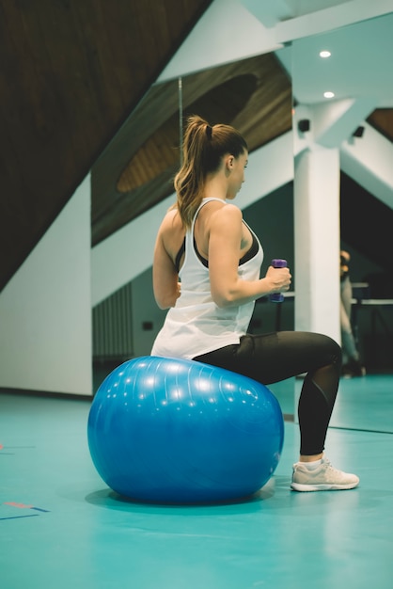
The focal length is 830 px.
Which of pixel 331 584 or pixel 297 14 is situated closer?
pixel 331 584

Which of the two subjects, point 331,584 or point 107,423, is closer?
point 331,584

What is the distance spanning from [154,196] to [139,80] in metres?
0.98

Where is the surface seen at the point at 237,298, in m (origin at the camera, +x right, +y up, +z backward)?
(0.16, -0.02, -3.18)

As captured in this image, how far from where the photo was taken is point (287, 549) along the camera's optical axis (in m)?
2.54

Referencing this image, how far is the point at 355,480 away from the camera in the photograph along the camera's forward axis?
345 centimetres

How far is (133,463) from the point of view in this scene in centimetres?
313

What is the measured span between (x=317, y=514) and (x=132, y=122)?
4773 mm

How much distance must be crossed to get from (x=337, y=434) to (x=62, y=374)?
3283 millimetres

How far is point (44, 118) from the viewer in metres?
7.43

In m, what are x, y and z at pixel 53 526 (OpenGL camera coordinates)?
(-0.50, -0.80, -2.88)

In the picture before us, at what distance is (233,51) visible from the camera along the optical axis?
6.31 metres

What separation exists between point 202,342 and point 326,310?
2.88 metres

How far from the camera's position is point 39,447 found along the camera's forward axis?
4.75 m

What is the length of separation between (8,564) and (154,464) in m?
0.80

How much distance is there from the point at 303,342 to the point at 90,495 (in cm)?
107

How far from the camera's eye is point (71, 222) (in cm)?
752

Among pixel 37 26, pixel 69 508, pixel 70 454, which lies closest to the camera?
pixel 69 508

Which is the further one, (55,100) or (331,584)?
(55,100)

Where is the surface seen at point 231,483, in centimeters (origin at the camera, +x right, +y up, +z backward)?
(13, -71, -315)

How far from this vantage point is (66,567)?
2373mm

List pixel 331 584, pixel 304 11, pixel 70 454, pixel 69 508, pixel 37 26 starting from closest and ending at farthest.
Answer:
pixel 331 584
pixel 69 508
pixel 70 454
pixel 304 11
pixel 37 26

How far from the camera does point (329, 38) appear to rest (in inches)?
214
